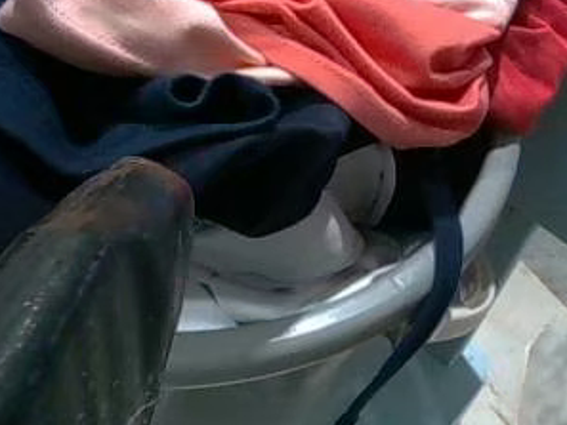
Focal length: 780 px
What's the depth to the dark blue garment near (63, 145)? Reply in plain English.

It's 235mm away.

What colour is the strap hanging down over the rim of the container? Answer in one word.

Navy

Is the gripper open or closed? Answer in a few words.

Can't tell, only one finger visible

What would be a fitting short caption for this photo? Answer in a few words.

Colourful clothes piled in a basin

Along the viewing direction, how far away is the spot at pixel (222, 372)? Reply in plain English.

Close to 263mm.

